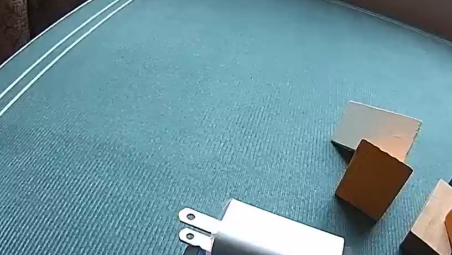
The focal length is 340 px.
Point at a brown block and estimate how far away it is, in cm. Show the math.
Location: (372, 180)
Endpoints: (347, 166), (396, 195)
Apparent span = sqrt((396 - 347)**2 + (195 - 166)**2) = 57 px
Actual span ~ 2.9 cm
Distance from the camera = focal length * actual span / apparent span = 340 * 2.9 / 57 = 17.3 cm
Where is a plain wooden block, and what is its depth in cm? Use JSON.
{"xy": [424, 245], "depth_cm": 15.9}
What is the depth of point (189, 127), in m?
0.199
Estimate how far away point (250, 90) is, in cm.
24.1
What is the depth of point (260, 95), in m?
0.240
